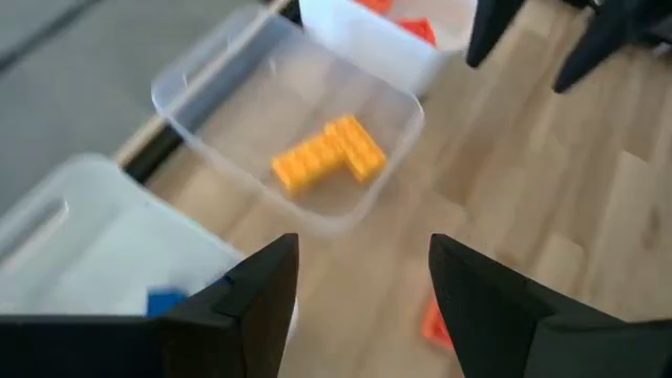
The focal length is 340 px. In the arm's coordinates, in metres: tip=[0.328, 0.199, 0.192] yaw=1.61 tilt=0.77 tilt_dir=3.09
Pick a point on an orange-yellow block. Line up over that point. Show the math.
Orange-yellow block: at (364, 155)
Going straight down, the gripper lands at: (332, 310)
Error right in the picture: about 0.029 m
Error up in the picture: about 0.136 m
Picture right, in the arm's axes = (cos(yaw), sin(yaw)) = (cos(1.61), sin(1.61)) = (-0.039, 0.999)
Picture up, in the arm's axes = (-sin(yaw), cos(yaw)) = (-0.999, -0.039)
Move = error right * picture right + error up * picture up = 0.029 * (-0.039, 0.999) + 0.136 * (-0.999, -0.039) = (-0.137, 0.024) m
Target = tip + move = (0.328, 0.199) + (-0.137, 0.024) = (0.191, 0.223) m
Length of the move = sqrt((-0.137)^2 + 0.024^2) = 0.139 m
Lined up before the move (within 0.02 m)? 0.139 >= 0.02, so no
